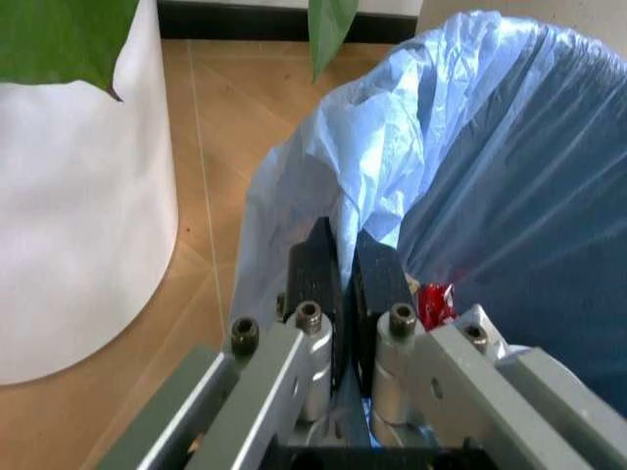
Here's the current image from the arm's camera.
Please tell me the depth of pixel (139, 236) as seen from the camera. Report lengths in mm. 352mm
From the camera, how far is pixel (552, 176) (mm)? 183mm
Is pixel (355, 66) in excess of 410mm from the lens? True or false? True
